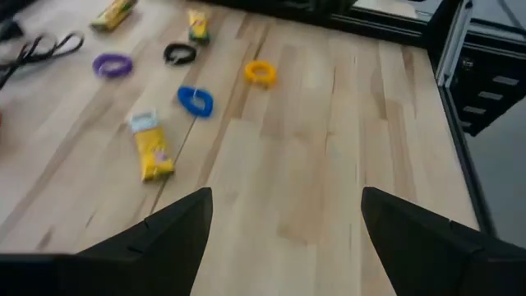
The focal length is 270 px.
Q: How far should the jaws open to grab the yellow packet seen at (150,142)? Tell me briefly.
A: Best guess: 3.1 centimeters.
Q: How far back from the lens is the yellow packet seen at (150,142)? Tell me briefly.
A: Roughly 30.0 centimeters.
